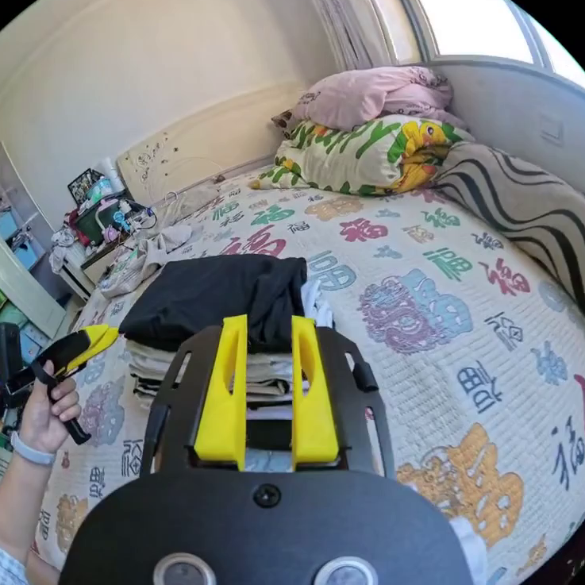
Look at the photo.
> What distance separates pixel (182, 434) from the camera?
5.4 cm
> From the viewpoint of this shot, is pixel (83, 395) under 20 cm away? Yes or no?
no
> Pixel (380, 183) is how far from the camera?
65.6 cm
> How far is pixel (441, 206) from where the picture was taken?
59.9 cm
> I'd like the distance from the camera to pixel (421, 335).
32.1 cm
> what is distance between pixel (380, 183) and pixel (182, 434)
78.6 cm
